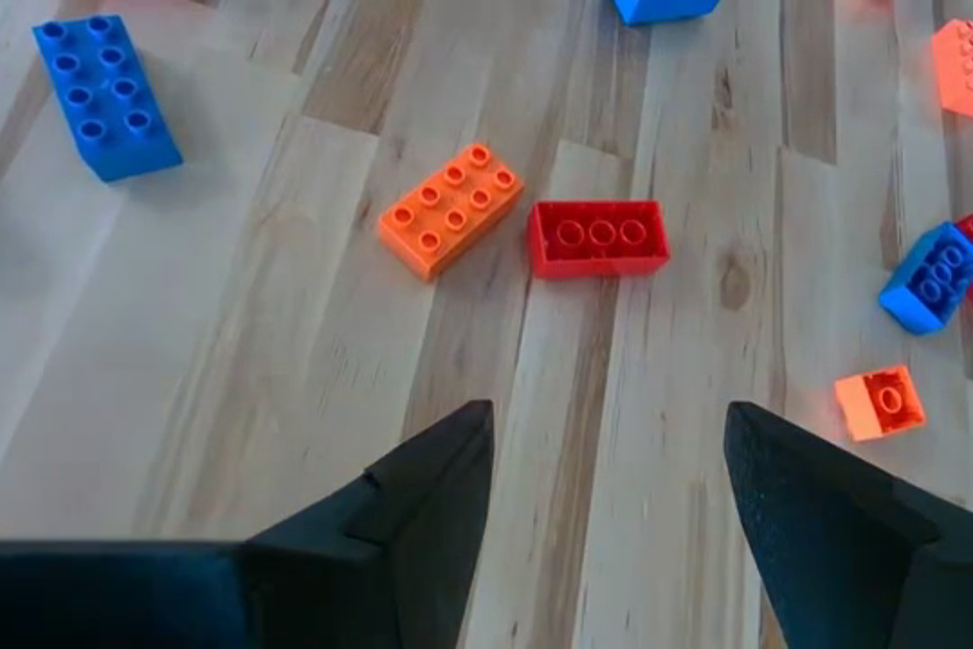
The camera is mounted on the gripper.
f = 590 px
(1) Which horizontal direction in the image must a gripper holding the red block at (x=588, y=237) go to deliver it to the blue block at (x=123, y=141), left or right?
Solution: left
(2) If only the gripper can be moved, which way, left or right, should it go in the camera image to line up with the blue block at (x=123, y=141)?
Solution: left
